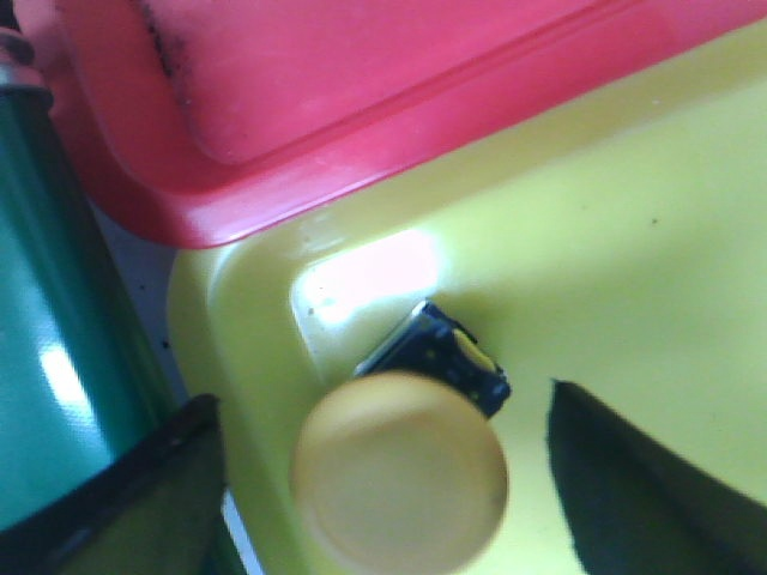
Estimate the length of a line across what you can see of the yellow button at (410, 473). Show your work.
Actual span ~ 3.7 cm
Opposite edges: (293, 473), (507, 473)
Span in pixels = 507 - 293 = 214 px
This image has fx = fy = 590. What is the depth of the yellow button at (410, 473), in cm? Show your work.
Depth = focal length * actual span / span in pixels = 590 * 3.7 / 214 = 10.2 cm
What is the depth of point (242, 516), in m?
0.148
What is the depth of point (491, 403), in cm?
13.4
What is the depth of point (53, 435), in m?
0.119
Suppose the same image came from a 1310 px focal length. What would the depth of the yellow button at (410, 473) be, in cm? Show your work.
Depth = focal length * actual span / span in pixels = 1310 * 3.7 / 214 = 22.6 cm
